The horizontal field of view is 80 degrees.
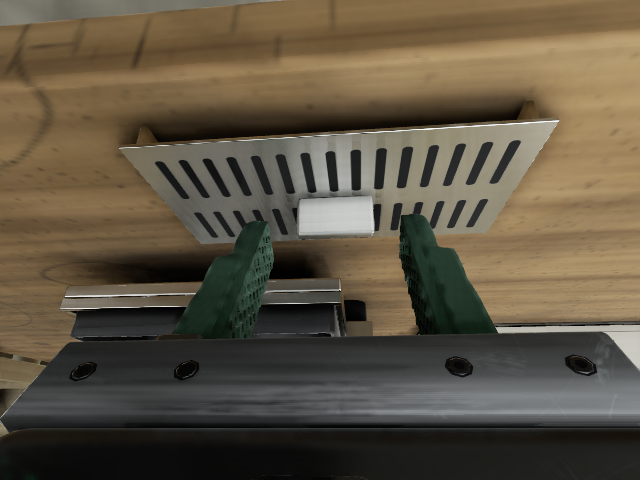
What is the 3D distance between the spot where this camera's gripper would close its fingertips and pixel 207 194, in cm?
6.5

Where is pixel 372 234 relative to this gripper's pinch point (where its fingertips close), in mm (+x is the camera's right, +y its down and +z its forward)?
(17, -2, 8)

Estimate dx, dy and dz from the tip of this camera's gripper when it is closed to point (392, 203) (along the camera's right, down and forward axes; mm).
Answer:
(29, -17, 23)

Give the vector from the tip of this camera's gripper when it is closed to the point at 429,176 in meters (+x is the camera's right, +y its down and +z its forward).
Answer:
(0.042, -0.027, 0.002)

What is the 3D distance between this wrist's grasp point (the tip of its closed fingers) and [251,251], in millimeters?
41

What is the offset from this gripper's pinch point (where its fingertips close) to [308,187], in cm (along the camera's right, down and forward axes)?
(-1.2, -2.3, 1.0)

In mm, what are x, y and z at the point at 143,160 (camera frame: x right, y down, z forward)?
(-73, -33, 157)

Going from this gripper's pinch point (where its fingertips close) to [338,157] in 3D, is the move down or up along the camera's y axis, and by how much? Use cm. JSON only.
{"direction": "up", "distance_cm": 3.3}

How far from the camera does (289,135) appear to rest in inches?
5.72

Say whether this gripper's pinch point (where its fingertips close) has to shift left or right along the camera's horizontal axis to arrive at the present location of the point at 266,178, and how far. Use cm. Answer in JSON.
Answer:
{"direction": "left", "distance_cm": 3.0}

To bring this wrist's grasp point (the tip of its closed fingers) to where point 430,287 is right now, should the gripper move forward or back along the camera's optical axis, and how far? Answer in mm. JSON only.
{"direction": "back", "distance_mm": 53}

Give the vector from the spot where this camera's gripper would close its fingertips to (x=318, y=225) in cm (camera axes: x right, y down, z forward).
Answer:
(-0.7, -0.6, 1.0)

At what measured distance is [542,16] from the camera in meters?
0.131

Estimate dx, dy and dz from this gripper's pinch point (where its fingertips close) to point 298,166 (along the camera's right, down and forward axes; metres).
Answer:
(-0.016, -0.030, -0.003)

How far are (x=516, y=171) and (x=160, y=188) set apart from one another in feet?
0.523

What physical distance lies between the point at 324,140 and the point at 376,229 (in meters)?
0.078

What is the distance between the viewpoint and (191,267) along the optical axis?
0.990ft

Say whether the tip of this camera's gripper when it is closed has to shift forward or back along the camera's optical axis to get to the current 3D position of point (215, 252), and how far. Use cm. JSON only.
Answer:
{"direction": "forward", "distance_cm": 11.2}

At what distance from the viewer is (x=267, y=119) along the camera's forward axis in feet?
0.515

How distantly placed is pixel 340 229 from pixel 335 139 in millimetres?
43
